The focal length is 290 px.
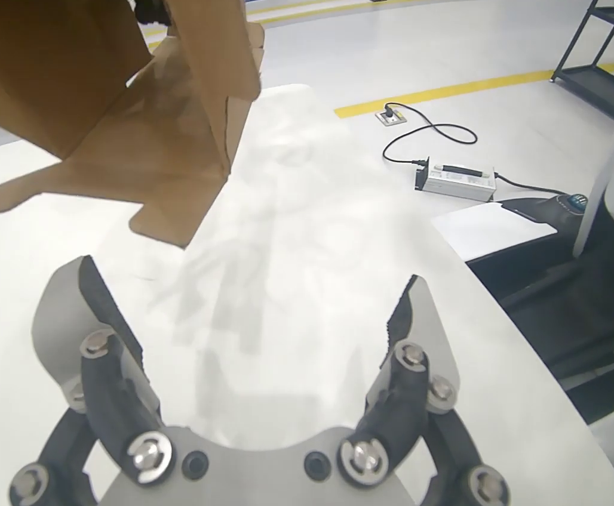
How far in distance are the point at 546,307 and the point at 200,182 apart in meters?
0.697

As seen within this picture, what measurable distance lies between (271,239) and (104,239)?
187 millimetres

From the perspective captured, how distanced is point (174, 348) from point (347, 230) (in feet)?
0.679

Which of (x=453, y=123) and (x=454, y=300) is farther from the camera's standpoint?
(x=453, y=123)

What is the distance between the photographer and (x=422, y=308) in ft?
0.358

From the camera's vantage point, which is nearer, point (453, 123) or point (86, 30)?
point (86, 30)

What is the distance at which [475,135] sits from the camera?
4.874ft

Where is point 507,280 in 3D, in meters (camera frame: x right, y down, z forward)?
(0.407, 0.056, 0.631)

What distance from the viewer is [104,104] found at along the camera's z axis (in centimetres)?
14.3

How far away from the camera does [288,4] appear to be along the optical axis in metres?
2.562

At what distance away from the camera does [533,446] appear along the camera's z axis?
0.672 feet

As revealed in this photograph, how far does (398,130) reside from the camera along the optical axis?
4.927 ft

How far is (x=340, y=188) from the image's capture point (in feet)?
1.174

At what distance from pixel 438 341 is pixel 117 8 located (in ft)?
0.754

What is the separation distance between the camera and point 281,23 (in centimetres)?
243.3

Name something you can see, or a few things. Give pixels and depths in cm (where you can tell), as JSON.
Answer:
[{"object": "dark rack", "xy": [599, 89]}, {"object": "power brick", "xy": [457, 178], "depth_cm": 120.4}]

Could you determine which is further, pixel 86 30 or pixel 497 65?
pixel 497 65

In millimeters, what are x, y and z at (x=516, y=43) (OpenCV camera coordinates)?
(1465, -1460, 2123)
